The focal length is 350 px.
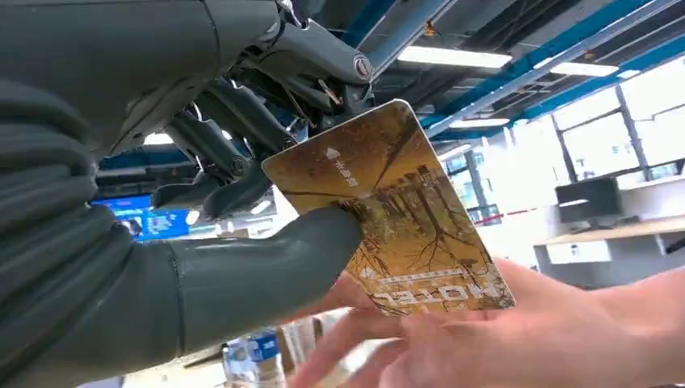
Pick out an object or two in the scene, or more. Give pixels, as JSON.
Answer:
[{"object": "golden hotel card", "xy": [395, 217]}]

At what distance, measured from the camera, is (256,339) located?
74.4 cm
